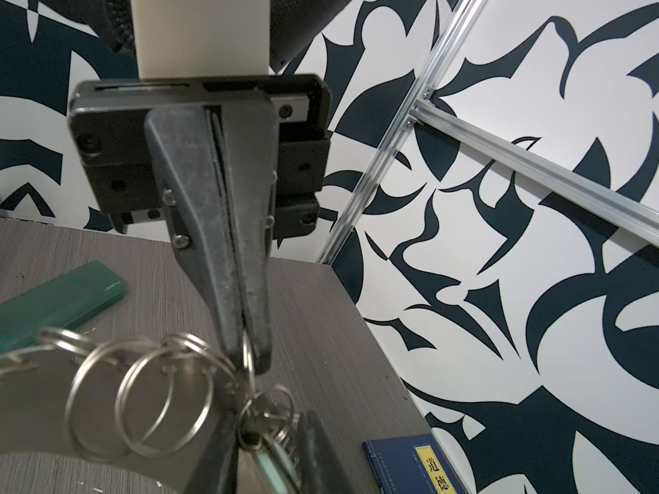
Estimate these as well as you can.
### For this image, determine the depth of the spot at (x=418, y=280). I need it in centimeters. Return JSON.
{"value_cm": 70.2}

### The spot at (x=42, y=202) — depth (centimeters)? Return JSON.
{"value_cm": 52.1}

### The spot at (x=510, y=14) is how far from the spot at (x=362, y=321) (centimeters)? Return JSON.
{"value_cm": 60.0}

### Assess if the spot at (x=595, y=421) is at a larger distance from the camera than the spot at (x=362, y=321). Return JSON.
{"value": false}

